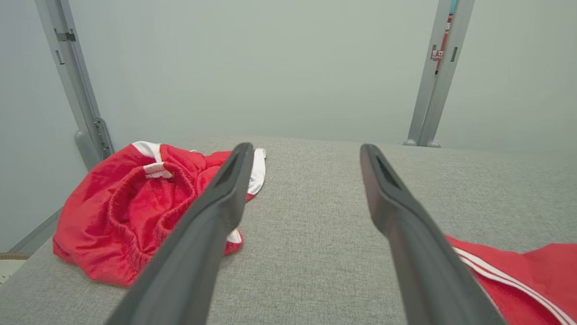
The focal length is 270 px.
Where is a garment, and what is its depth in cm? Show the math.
Location: (133, 196)
Endpoints: (80, 267), (172, 146)
Size in pixels = sqrt((172 - 80)**2 + (267 - 146)**2) = 152 px
True size ~ 15.0 cm
Depth = focal length * true size / size in pixels = 270 * 15.0 / 152 = 26.6 cm
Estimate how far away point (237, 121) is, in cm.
80.8
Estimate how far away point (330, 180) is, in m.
0.357
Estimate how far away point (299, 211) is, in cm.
30.2
